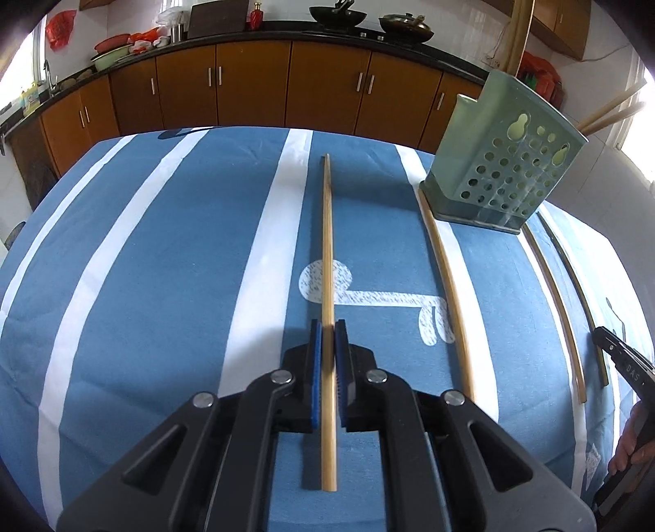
Tell me which of the surface at <169, 400> and the surface at <138, 109> is more distant from the lens. Answer: I'd go with the surface at <138, 109>.
The surface at <475, 128> from the surface at <169, 400>, distance? Answer: About 0.255 m.
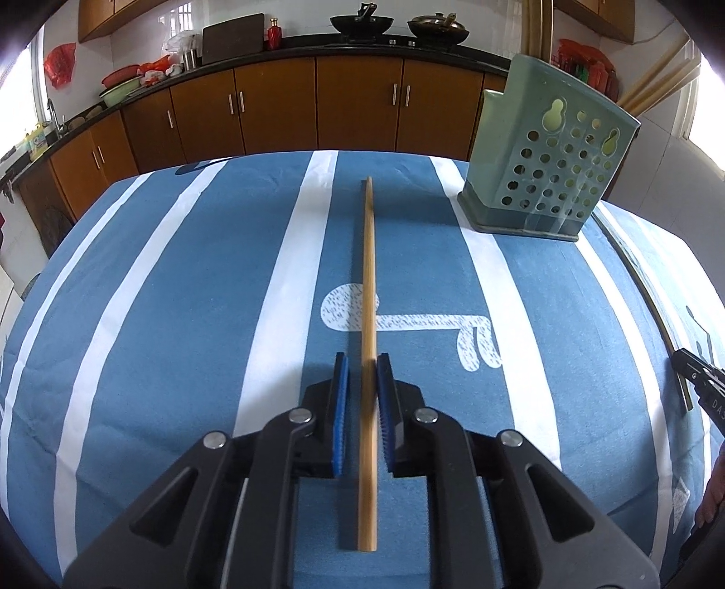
Tell me which of the surface at <179, 392> and the surface at <350, 69> is more distant from the lens. Answer: I'd go with the surface at <350, 69>.
The surface at <349, 433> from the surface at <158, 443>, distance? Answer: About 0.096 m.
